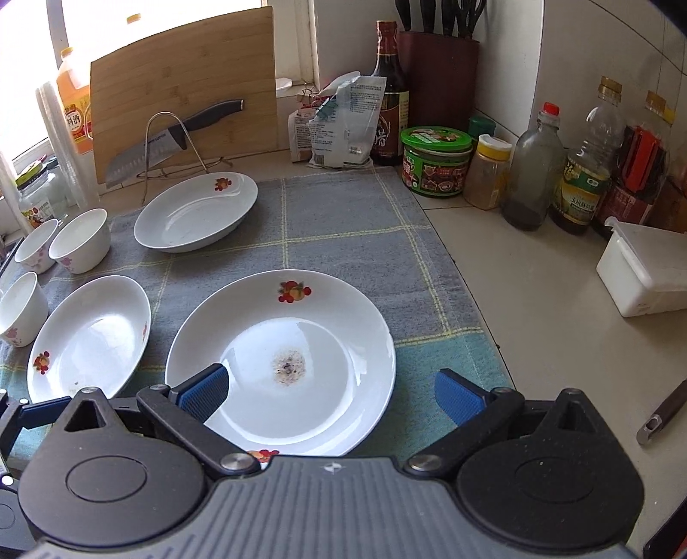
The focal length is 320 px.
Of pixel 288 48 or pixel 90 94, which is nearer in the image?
pixel 90 94

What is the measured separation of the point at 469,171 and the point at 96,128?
620 mm

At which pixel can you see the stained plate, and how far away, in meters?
(279, 336), 0.274 meters

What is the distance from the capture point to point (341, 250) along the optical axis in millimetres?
352

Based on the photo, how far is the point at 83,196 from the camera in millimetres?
460

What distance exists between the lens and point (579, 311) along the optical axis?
0.912ft

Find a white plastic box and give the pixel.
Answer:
(644, 275)

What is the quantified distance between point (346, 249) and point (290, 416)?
19.4cm

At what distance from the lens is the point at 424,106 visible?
419mm

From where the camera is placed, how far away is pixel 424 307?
294 mm

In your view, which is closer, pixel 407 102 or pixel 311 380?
pixel 311 380

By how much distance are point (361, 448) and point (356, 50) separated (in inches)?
22.22

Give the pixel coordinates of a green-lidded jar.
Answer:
(434, 161)

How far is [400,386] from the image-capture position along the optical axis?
24.5 centimetres

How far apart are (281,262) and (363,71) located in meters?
0.38

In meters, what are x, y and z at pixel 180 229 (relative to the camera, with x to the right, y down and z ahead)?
(-0.206, -0.085, 0.395)

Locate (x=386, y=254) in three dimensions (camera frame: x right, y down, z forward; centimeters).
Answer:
(5.9, -4.2, 34.6)

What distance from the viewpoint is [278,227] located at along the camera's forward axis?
387mm

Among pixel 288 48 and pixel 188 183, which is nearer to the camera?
pixel 188 183

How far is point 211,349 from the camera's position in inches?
10.26
